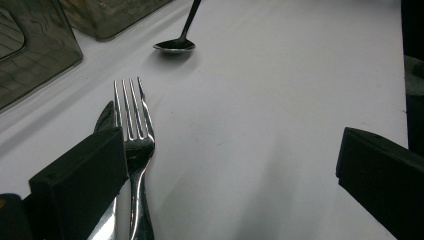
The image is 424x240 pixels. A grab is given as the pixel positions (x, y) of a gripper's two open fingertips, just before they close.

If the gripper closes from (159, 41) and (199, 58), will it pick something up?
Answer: Yes

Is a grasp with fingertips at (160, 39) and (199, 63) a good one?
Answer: Yes

